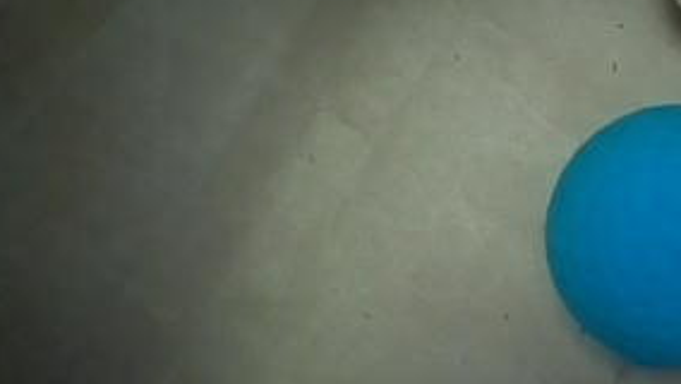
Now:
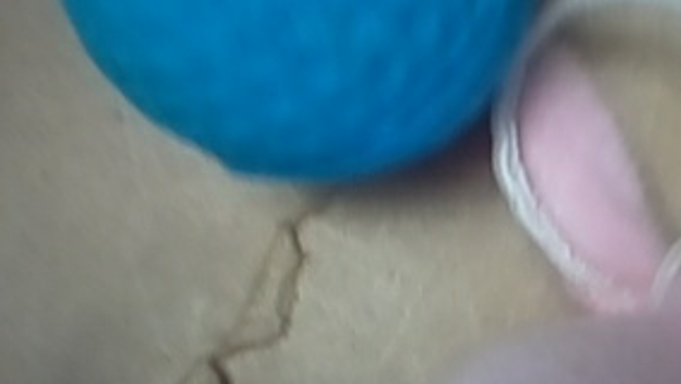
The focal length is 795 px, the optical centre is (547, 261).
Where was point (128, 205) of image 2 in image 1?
[524, 374]
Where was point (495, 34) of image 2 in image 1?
out of view
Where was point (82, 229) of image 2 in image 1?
out of view
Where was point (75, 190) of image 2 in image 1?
[489, 368]
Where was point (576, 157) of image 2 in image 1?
out of view
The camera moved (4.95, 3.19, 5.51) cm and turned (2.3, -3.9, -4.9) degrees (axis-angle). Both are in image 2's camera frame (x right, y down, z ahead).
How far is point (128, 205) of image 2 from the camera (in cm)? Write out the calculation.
Match in image 1: (524, 374)
Lens distortion: too large to triangulate
Depth ≈ 8.5 cm
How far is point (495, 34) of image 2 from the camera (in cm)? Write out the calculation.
Match in image 1: out of view, so can't triangulate
Depth ≈ 6.3 cm
